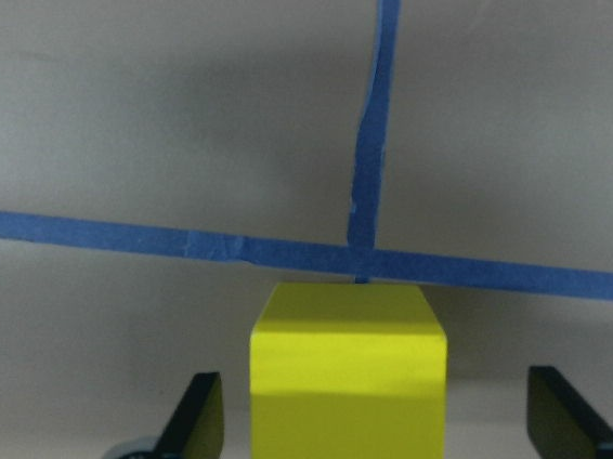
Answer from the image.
the yellow block at (349,366) from gripper fingertips (millimetres) = 38
